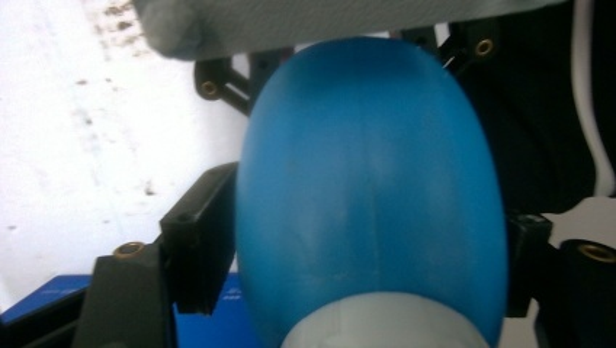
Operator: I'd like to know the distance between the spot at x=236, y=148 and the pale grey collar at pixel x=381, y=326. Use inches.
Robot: Roughly 8.8 in.
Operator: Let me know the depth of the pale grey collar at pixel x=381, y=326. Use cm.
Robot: Roughly 5.2 cm.
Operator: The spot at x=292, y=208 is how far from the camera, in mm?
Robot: Roughly 61 mm.
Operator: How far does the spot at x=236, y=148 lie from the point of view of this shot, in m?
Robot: Roughly 0.259 m.
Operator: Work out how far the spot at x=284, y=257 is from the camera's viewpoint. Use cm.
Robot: Roughly 6.1 cm.
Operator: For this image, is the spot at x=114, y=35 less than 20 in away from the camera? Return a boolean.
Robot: True
